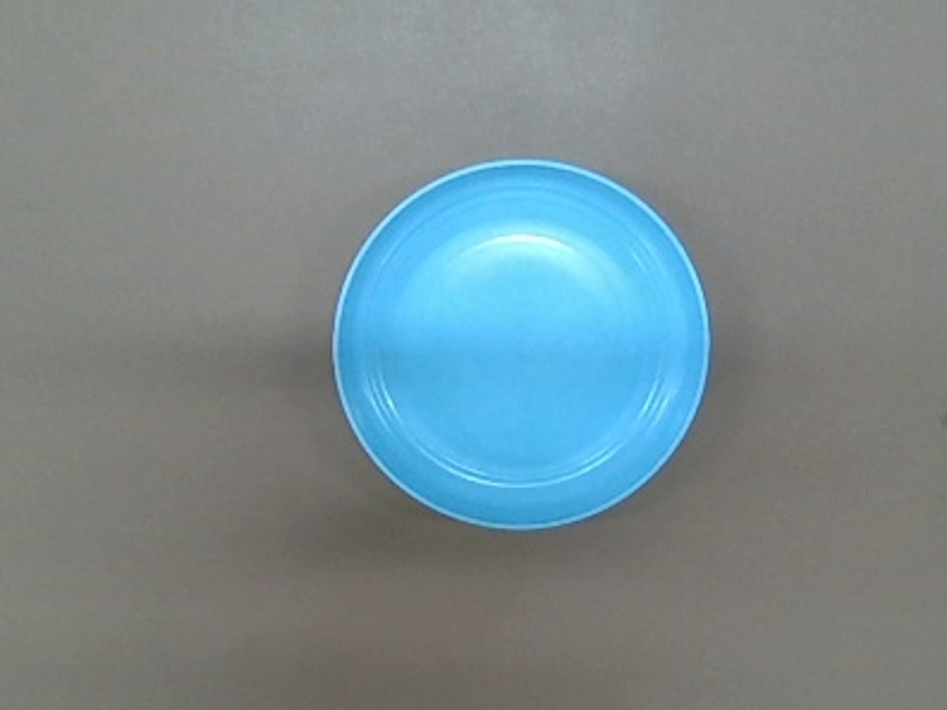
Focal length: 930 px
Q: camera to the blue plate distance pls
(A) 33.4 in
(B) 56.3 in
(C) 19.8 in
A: (C) 19.8 in
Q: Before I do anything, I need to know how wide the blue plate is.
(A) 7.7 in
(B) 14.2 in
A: (A) 7.7 in
